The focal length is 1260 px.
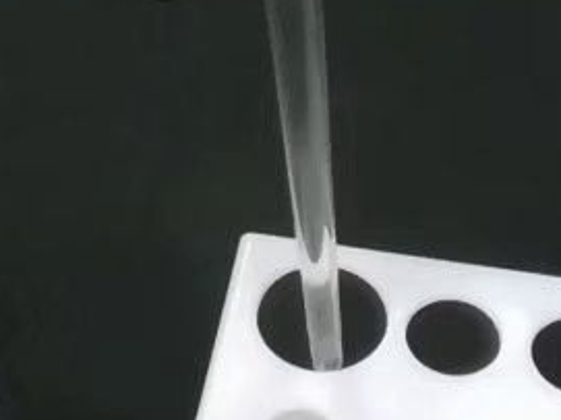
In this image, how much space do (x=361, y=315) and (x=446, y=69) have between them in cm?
18.3

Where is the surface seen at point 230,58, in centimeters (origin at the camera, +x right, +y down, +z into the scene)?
(-1.8, -5.6, 46.6)

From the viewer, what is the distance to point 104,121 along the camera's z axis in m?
0.448

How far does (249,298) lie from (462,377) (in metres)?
0.053

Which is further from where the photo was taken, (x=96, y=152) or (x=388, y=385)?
(x=96, y=152)

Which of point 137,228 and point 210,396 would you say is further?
point 137,228

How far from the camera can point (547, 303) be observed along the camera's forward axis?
29.6 centimetres

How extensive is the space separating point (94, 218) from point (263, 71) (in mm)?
88

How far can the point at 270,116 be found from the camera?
1.473ft

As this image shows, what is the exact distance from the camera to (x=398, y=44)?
1.544ft

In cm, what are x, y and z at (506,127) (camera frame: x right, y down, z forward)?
(7.9, -2.9, 44.6)

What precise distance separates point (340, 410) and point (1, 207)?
18.6 centimetres

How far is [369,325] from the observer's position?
300mm

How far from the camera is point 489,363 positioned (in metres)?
0.300

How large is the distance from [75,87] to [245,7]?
7.4 cm

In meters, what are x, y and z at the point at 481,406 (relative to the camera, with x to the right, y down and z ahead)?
(0.044, 0.044, 0.280)

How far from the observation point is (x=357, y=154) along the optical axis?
1.441 ft

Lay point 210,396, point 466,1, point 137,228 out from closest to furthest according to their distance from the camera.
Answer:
point 210,396 < point 137,228 < point 466,1

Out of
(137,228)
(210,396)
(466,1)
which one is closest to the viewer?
(210,396)

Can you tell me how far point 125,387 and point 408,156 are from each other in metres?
0.130

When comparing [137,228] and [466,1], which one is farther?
[466,1]

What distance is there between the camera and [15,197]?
1.400ft

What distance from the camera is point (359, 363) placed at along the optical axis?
29.4 centimetres
